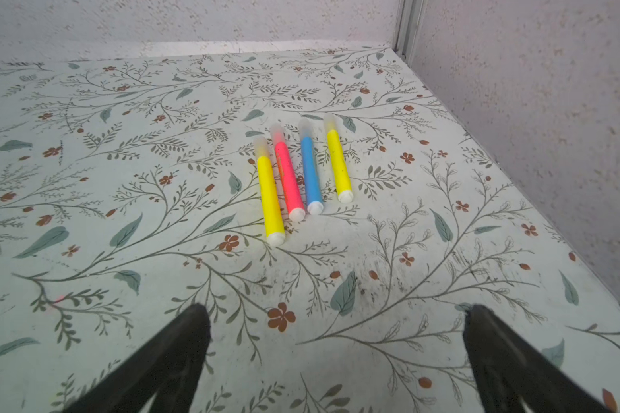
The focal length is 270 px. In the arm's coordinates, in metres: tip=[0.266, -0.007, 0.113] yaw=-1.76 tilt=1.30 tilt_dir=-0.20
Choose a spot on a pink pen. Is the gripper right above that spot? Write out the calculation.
Pink pen: at (294, 205)
Going straight down, the gripper lands at: (333, 387)
Gap right in the image ≈ -0.036 m
Gap up in the image ≈ 0.123 m
Image right, in the arm's axes = (cos(yaw), sin(yaw)) = (cos(-1.76), sin(-1.76)) = (-0.188, -0.982)
Image up, in the arm's axes = (-sin(yaw), cos(yaw)) = (0.982, -0.188)
Move = gap right × image right + gap up × image up = -0.036 × (-0.188, -0.982) + 0.123 × (0.982, -0.188) = (0.128, 0.012) m
Goal = tip + move = (0.266, -0.007) + (0.128, 0.012) = (0.394, 0.005) m
Distance to move = √(0.128² + 0.012²) = 0.129 m
Lined up (within 0.02 m)? 0.129 ≥ 0.02, so no
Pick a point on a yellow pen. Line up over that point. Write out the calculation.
Yellow pen: at (273, 218)
Going straight down, the gripper lands at: (333, 387)
Gap right in the image ≈ -0.052 m
Gap up in the image ≈ 0.109 m
Image right, in the arm's axes = (cos(yaw), sin(yaw)) = (cos(-1.76), sin(-1.76)) = (-0.188, -0.982)
Image up, in the arm's axes = (-sin(yaw), cos(yaw)) = (0.982, -0.188)
Move = gap right × image right + gap up × image up = -0.052 × (-0.188, -0.982) + 0.109 × (0.982, -0.188) = (0.117, 0.031) m
Goal = tip + move = (0.266, -0.007) + (0.117, 0.031) = (0.383, 0.024) m
Distance to move = √(0.117² + 0.031²) = 0.121 m
Lined up before the move (within 0.02 m)? 0.121 ≥ 0.02, so no
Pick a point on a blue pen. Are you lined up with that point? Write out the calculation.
Blue pen: at (305, 127)
Going straight down, the gripper lands at: (333, 387)
Gap right in the image ≈ -0.035 m
Gap up in the image ≈ 0.244 m
Image right, in the arm's axes = (cos(yaw), sin(yaw)) = (cos(-1.76), sin(-1.76)) = (-0.188, -0.982)
Image up, in the arm's axes = (-sin(yaw), cos(yaw)) = (0.982, -0.188)
Move = gap right × image right + gap up × image up = -0.035 × (-0.188, -0.982) + 0.244 × (0.982, -0.188) = (0.246, -0.012) m
Goal = tip + move = (0.266, -0.007) + (0.246, -0.012) = (0.512, -0.019) m
Distance to move = √(0.246² + (-0.012)²) = 0.246 m
Lined up (within 0.02 m)? 0.246 ≥ 0.02, so no
